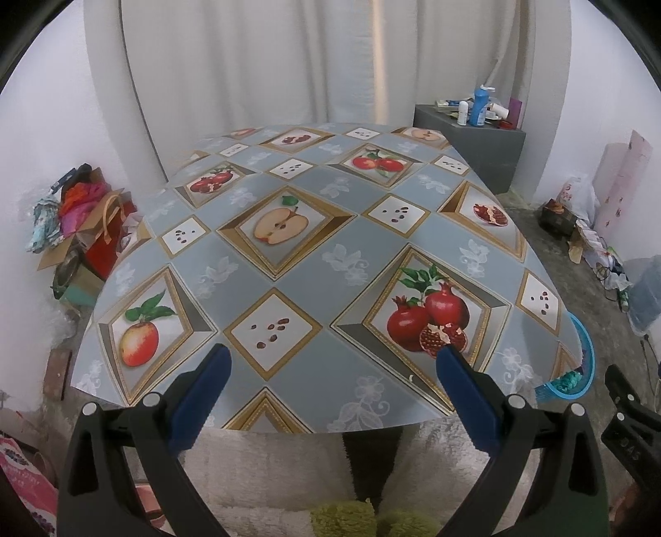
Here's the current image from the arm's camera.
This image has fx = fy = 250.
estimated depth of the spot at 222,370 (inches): 3.9
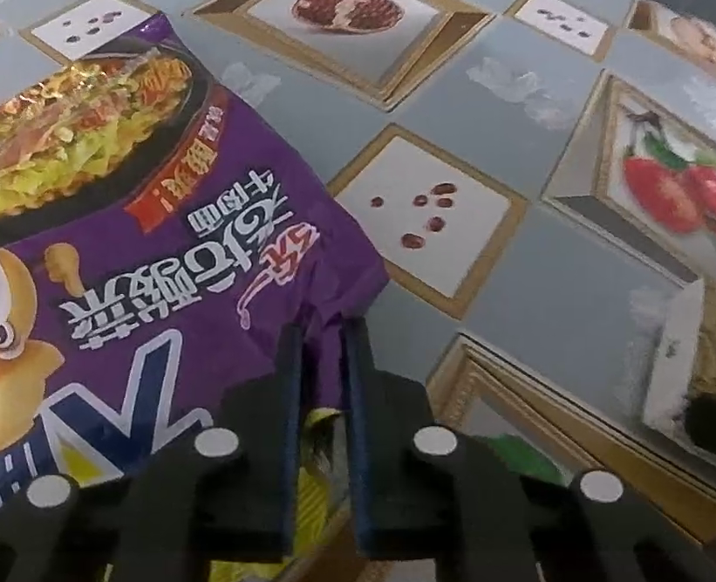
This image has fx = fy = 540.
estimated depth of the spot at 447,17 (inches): 10.9
